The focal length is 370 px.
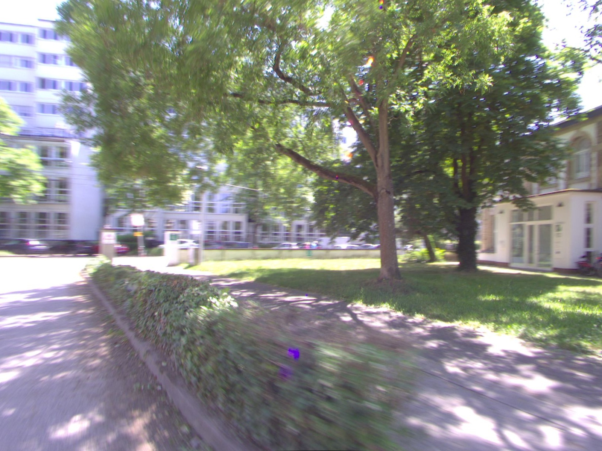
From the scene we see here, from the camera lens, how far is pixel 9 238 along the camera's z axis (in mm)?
40171

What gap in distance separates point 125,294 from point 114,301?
1508 mm

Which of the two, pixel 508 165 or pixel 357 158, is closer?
pixel 508 165

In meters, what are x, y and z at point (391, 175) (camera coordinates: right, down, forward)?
(2.47, -1.32, 10.03)

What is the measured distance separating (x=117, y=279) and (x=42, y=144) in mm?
41457

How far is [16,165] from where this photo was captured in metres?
32.0

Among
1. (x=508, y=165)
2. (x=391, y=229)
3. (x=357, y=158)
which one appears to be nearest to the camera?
(x=391, y=229)

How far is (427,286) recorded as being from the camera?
952 centimetres

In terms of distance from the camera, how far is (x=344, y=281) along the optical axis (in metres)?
10.5

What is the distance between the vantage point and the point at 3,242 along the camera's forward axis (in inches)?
1518

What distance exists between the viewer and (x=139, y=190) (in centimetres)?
4110

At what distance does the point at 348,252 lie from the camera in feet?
88.5

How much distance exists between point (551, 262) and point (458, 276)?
26.8 feet

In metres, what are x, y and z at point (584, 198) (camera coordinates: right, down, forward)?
(13.14, -1.22, 16.55)

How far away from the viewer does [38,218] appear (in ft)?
131

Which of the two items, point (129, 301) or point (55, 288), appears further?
point (55, 288)

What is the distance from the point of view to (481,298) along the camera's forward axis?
8.11 m

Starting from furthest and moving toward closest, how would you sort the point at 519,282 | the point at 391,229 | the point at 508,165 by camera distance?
the point at 508,165 → the point at 519,282 → the point at 391,229

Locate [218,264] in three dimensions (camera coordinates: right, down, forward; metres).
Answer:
(-3.79, 1.76, 17.29)

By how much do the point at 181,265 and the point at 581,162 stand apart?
2199 centimetres

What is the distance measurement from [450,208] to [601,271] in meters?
6.76

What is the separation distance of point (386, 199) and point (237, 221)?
143 ft
